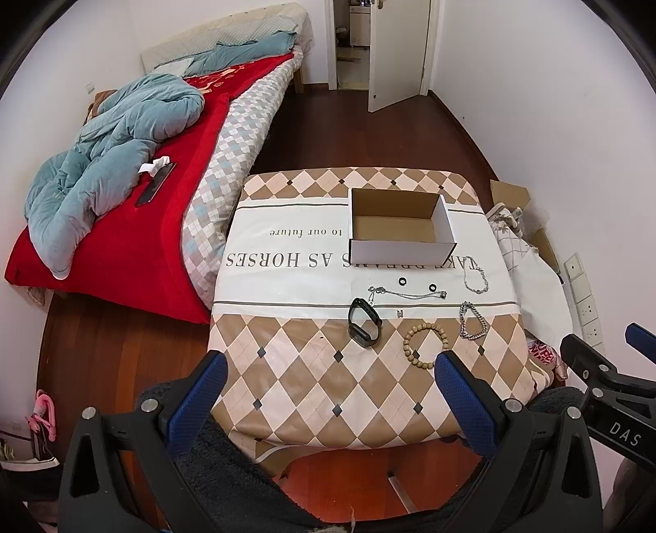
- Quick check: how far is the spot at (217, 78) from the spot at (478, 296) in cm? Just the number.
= 180.4
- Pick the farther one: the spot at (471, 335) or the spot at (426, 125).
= spot at (426, 125)
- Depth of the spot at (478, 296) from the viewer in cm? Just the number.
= 40.8
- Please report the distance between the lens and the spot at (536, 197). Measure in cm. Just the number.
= 81.9
